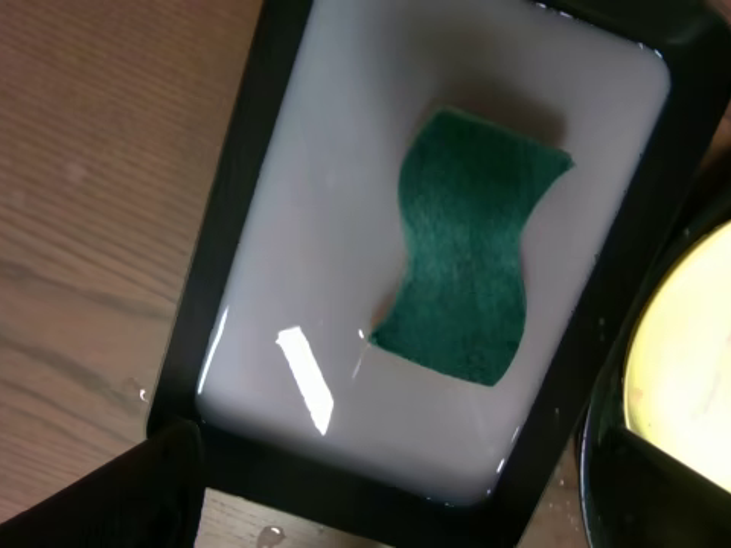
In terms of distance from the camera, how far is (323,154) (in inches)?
9.40

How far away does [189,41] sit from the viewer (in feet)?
0.780

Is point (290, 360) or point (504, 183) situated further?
point (290, 360)

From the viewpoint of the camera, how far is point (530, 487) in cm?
24.0

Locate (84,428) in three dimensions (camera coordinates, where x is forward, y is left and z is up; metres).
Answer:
(0.281, 0.154, -0.085)

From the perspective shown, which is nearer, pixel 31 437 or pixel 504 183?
pixel 504 183

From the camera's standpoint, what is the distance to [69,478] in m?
0.288

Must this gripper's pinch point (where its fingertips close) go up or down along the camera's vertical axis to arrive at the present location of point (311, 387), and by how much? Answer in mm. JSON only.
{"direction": "down", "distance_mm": 26}

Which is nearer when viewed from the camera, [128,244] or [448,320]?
[448,320]

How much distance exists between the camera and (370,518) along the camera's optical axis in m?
0.253

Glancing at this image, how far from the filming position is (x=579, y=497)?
260mm

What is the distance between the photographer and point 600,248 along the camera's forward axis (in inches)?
9.32

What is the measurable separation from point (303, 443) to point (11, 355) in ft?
0.535

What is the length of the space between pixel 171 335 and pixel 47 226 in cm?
9.9

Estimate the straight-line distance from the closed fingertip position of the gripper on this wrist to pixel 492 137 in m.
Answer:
0.152

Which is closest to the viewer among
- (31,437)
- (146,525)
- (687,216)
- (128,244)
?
(146,525)

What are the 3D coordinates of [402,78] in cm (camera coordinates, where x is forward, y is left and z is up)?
(22.9, -1.8, 9.1)

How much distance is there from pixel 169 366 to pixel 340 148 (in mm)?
128

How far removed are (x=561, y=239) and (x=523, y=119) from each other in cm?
6.1

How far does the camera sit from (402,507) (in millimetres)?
265

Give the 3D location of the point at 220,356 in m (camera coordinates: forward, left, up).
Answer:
(0.262, 0.075, -0.043)

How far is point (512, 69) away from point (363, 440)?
0.202 meters

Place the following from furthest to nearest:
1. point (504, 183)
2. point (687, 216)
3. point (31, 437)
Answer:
point (31, 437)
point (687, 216)
point (504, 183)

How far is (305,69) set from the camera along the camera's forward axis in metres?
0.232

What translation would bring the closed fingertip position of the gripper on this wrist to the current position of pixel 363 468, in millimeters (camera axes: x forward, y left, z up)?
(175, 7, -72)

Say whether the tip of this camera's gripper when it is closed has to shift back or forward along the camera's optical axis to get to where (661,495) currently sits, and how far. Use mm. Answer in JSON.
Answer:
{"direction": "back", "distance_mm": 25}
